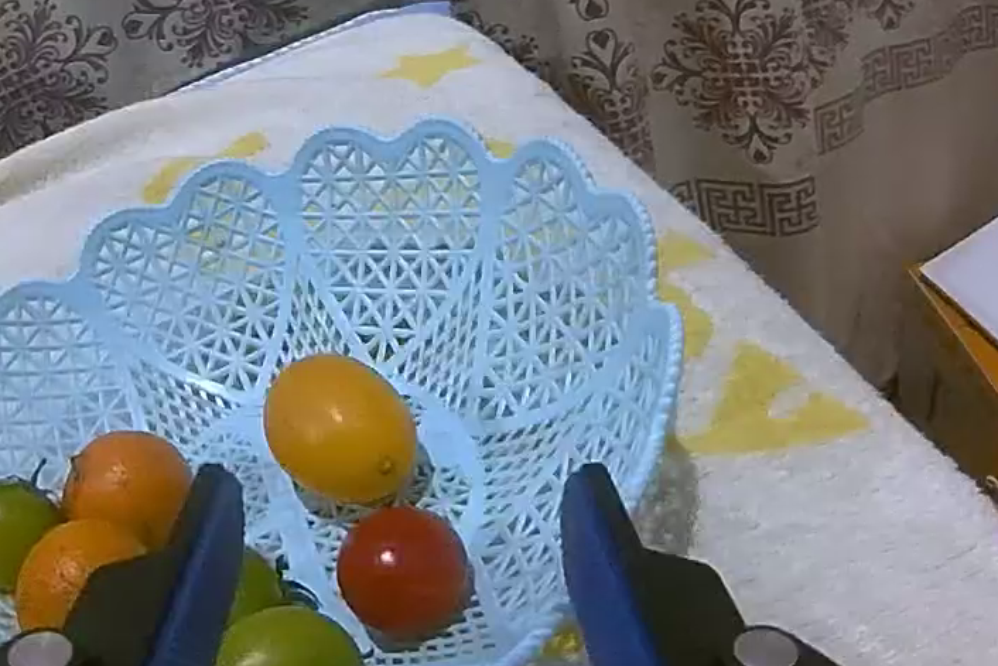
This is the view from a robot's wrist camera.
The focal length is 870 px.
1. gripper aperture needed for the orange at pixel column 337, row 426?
Best guess: 4.1 cm.
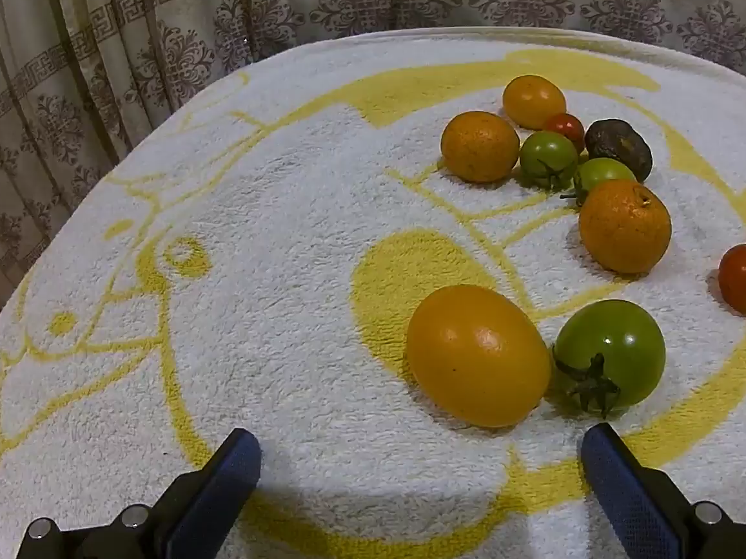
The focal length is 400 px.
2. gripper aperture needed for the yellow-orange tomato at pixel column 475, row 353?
Best guess: 4.1 cm.
